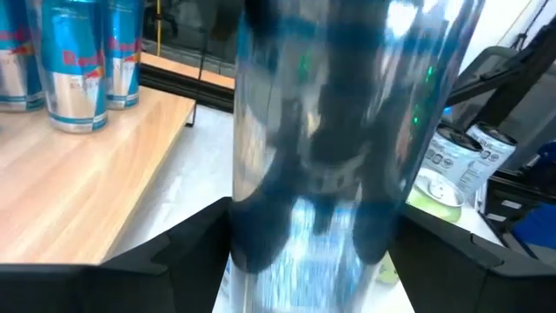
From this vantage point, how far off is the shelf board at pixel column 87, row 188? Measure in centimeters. 23.3
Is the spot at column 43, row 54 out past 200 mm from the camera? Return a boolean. True
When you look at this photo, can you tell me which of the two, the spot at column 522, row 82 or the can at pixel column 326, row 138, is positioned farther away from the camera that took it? spot at column 522, row 82
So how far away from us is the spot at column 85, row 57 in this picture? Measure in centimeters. 25.3
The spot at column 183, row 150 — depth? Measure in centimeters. 38.9
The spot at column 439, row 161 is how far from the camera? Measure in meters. 0.290
